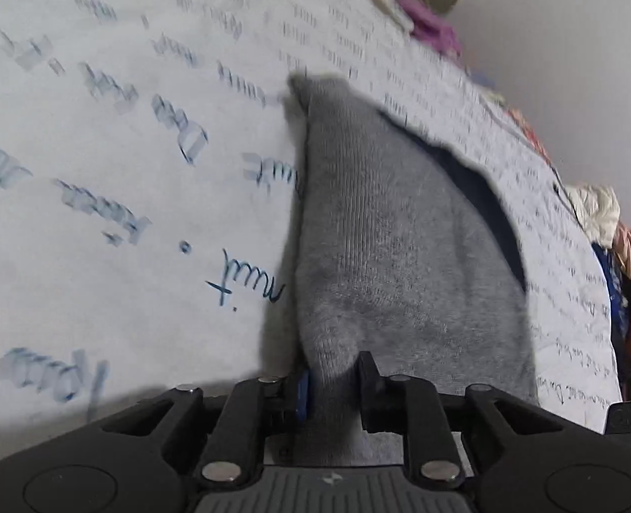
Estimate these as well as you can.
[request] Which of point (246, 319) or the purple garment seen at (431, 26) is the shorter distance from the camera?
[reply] point (246, 319)
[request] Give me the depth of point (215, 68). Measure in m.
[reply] 0.202 m
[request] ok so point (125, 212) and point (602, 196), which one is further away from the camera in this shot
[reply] point (602, 196)
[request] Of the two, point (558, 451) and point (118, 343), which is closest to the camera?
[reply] point (558, 451)
